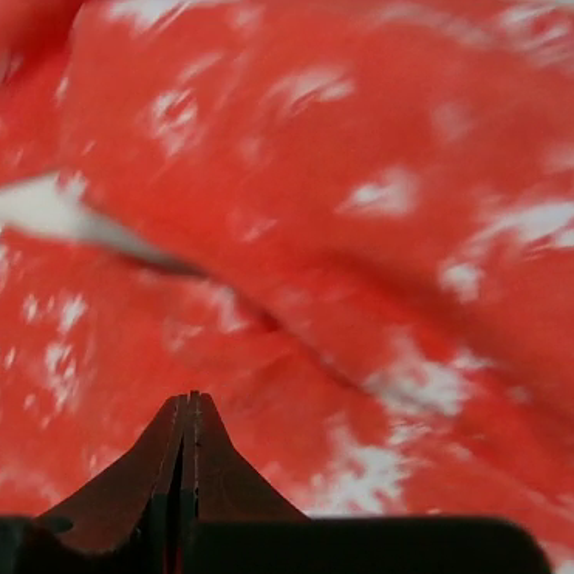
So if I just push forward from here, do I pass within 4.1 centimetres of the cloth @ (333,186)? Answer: no
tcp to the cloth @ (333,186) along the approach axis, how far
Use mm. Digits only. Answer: 154
